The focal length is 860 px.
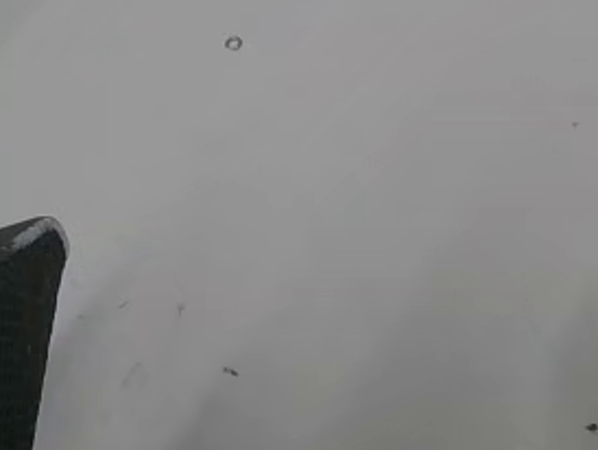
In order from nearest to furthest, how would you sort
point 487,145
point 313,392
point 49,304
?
1. point 49,304
2. point 313,392
3. point 487,145

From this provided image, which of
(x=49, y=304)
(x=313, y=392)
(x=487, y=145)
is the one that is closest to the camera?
(x=49, y=304)

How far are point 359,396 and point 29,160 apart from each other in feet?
0.23

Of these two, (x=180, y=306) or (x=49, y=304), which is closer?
(x=49, y=304)

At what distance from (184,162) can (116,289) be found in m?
0.03

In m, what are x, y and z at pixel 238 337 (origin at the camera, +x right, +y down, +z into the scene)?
(-0.009, 0.017, 0.126)

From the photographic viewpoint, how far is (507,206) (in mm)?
136

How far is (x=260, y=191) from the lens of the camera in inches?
5.51

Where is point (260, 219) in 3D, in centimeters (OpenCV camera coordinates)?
(-0.6, -0.1, 13.7)

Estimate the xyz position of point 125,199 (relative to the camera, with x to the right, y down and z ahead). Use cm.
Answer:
(-2.9, -0.4, 14.1)

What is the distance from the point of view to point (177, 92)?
153mm

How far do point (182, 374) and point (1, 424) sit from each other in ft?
0.14

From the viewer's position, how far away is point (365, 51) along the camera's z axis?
156mm

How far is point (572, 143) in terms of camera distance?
142 millimetres

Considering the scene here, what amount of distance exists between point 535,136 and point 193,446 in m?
0.07

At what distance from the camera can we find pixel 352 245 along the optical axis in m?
0.13

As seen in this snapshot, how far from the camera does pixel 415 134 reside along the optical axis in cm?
14.5

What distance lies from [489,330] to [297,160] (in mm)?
42

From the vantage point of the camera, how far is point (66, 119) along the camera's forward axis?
0.499ft

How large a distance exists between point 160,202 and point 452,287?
4.9cm

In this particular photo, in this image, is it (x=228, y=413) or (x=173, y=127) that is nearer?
(x=228, y=413)

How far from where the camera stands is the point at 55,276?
0.340 ft
